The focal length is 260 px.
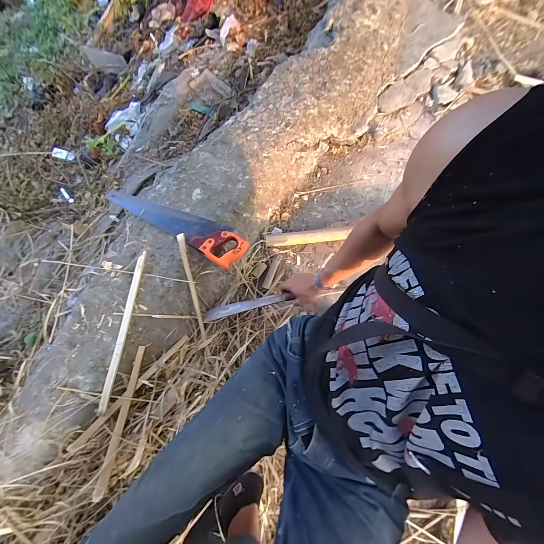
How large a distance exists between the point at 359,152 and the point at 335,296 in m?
0.613

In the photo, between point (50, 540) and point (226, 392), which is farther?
point (50, 540)

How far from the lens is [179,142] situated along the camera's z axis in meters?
1.252

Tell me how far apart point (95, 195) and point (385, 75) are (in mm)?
1369

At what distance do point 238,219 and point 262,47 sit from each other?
1.125 m

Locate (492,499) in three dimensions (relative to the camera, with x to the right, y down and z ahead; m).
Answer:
(0.183, 0.188, 0.216)

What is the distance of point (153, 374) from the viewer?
0.768 meters

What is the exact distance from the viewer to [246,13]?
5.269 feet

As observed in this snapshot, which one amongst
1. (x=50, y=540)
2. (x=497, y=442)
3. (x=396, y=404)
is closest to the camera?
(x=497, y=442)

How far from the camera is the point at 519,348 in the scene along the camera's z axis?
0.174m

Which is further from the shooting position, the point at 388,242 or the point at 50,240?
the point at 50,240

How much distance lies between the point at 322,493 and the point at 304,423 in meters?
0.108

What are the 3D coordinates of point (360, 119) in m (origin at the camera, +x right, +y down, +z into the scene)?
(0.365, -0.629, 1.075)

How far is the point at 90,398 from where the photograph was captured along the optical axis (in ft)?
2.313

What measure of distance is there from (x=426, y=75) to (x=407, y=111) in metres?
0.187

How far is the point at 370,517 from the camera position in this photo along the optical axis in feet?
1.274

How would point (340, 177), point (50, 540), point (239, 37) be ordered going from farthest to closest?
point (239, 37)
point (340, 177)
point (50, 540)

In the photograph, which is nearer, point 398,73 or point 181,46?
point 398,73

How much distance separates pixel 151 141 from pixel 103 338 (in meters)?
0.984

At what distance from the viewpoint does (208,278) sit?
0.851m

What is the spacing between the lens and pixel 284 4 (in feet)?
4.889

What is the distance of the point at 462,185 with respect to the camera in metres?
0.205

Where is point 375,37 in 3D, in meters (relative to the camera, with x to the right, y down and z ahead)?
(0.455, -1.032, 1.147)
